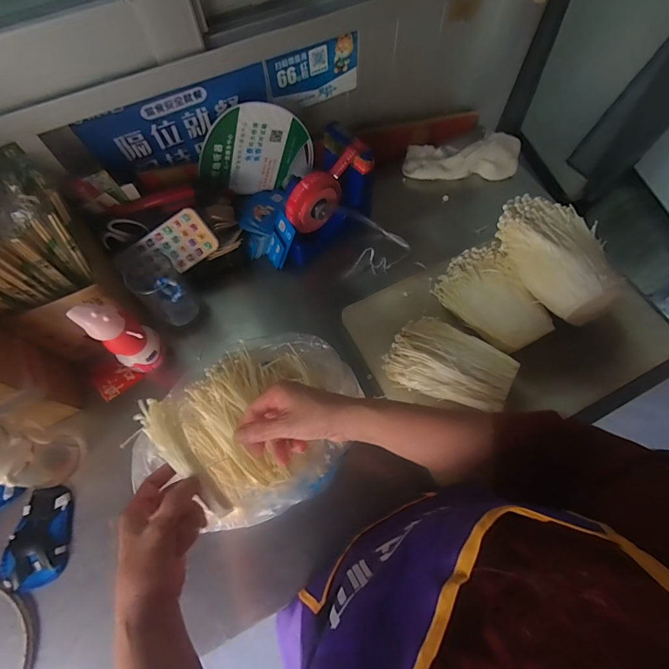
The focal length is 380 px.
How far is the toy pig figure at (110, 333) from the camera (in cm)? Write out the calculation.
Opposite edges: (84, 303), (160, 368)
Real size ≈ 13.9 cm
Apparent size = sqrt((160 - 84)^2 + (368 - 303)^2) = 100 px
Depth = focal length * real size / apparent size = 380 * 13.9 / 100 = 52.8 cm
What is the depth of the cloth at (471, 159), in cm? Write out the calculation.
Opposite edges: (405, 156), (518, 156)
Real size ≈ 22.1 cm
Apparent size = 518 - 405 = 113 px
Depth = focal length * real size / apparent size = 380 * 22.1 / 113 = 74.3 cm
